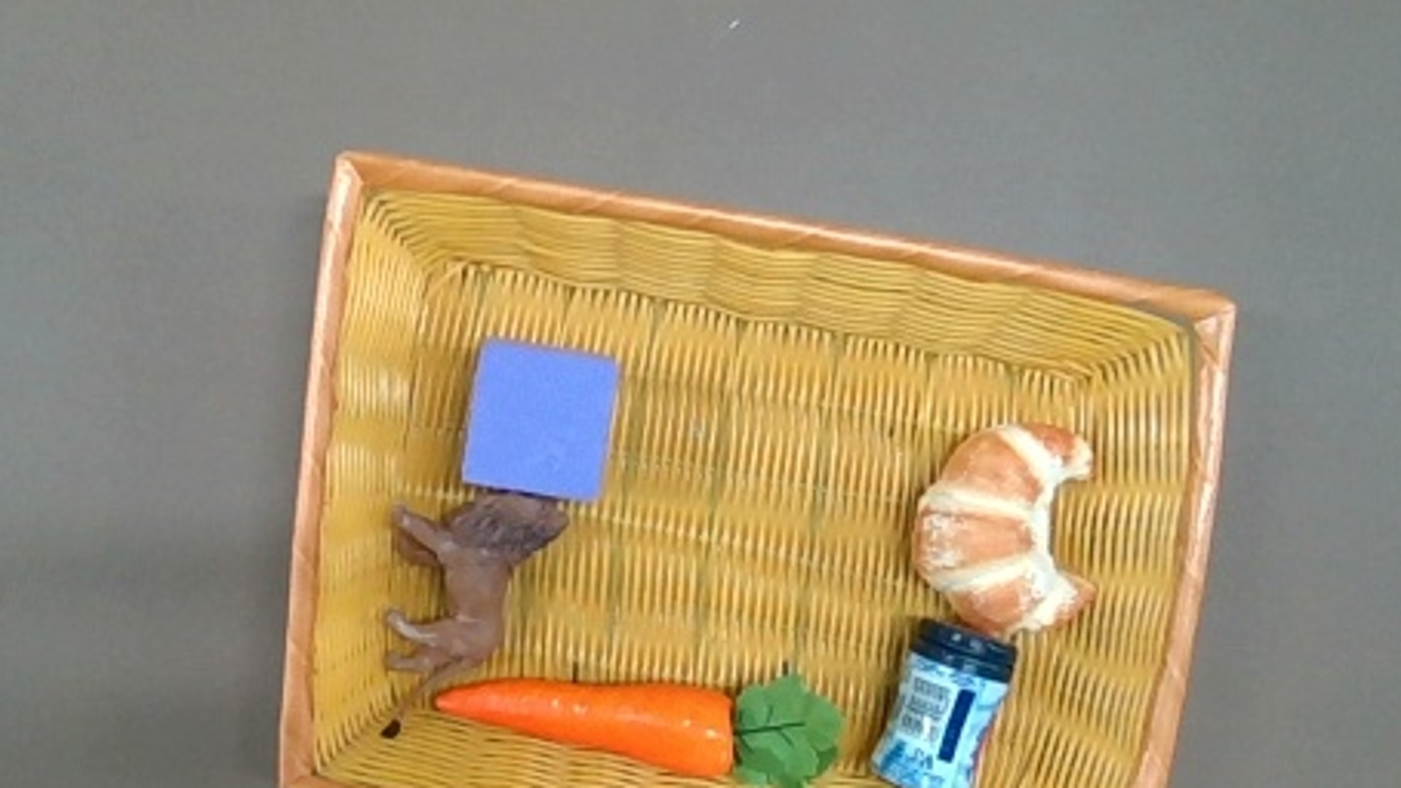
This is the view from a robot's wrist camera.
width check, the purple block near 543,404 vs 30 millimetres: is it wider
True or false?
True.
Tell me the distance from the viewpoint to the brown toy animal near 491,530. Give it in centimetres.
Looks like 54.9 centimetres.
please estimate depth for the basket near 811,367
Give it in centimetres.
56.9 centimetres from the camera.
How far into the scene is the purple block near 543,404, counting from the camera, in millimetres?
I'd estimate 512 millimetres.
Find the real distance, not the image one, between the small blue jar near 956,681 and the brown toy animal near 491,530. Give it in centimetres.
Looks like 22.3 centimetres.
